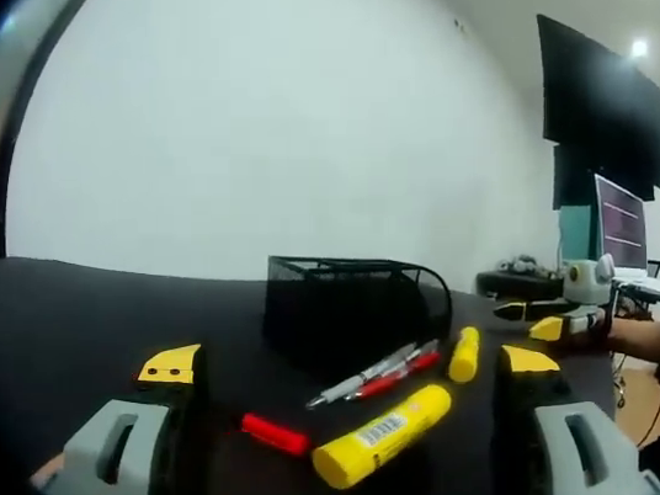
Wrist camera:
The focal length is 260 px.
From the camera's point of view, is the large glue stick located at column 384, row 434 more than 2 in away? yes
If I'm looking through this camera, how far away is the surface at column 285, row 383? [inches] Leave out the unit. 8.0
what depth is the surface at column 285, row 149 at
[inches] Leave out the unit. 24.1
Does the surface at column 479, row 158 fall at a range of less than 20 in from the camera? no
